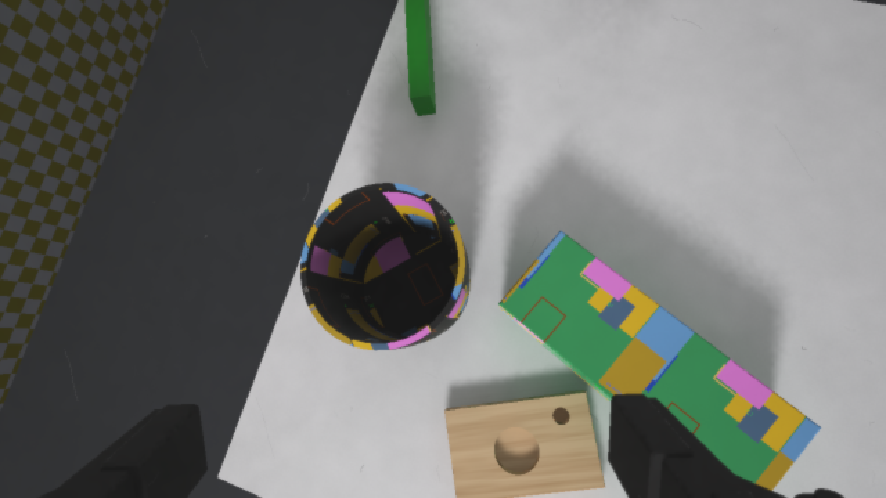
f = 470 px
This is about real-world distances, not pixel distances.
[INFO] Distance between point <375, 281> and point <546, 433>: 5.1 inches
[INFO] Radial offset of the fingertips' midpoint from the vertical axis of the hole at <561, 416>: 2.0 inches
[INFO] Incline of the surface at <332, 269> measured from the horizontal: 87°
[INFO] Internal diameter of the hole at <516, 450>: 0.9 inches
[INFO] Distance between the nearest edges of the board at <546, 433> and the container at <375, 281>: 1.6 inches
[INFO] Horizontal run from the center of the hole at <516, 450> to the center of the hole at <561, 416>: 1.2 inches
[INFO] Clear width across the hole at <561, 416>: 0.4 inches
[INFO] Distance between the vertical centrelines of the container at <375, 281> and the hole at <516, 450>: 4.3 inches
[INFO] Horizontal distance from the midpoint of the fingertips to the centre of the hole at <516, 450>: 1.6 inches
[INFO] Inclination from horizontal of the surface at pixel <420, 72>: 1°
